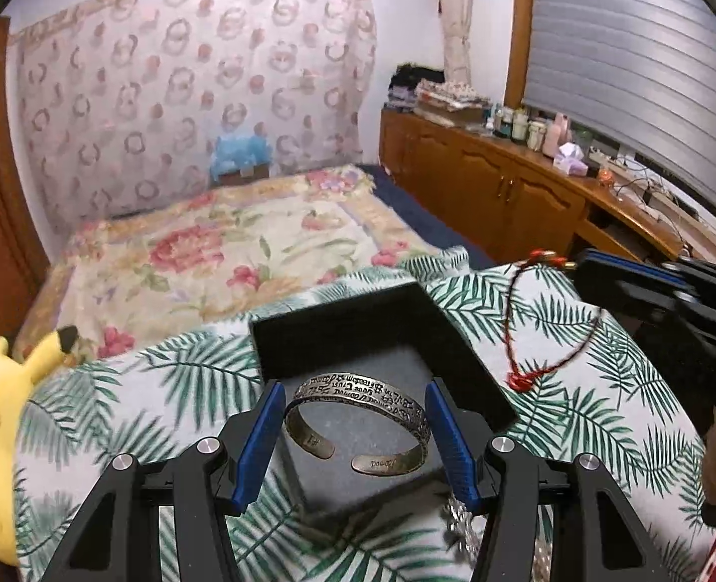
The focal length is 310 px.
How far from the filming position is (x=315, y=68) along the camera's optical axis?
60.78 inches

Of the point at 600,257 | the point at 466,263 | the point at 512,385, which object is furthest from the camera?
the point at 466,263

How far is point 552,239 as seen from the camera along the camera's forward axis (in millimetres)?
1094

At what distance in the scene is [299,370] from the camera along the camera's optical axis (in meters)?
0.224

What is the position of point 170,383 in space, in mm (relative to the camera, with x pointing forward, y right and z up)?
(211, -154, -73)

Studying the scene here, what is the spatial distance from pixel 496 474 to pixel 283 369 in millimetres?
177

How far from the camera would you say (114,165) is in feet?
4.298

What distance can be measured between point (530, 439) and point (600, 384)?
11.4cm

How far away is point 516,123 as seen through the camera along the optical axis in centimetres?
136.8

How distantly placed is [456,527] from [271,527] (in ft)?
0.379

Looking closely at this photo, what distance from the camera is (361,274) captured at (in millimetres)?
655

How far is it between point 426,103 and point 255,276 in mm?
1464

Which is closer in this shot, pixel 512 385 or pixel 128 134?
pixel 512 385

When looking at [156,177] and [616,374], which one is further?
[156,177]

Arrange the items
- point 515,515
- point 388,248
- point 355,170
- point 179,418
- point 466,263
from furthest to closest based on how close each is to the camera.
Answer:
point 355,170 → point 388,248 → point 466,263 → point 179,418 → point 515,515

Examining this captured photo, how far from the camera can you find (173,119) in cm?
136.7

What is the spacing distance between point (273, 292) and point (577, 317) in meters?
0.623

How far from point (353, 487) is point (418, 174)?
6.245 feet

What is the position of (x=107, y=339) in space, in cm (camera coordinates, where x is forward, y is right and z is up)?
(54.8, -59.5, -10.6)

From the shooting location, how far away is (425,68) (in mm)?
1596

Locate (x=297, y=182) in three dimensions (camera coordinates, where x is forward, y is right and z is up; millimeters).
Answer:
(1252, -258, 467)

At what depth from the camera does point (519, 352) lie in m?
0.254

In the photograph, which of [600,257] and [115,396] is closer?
[600,257]
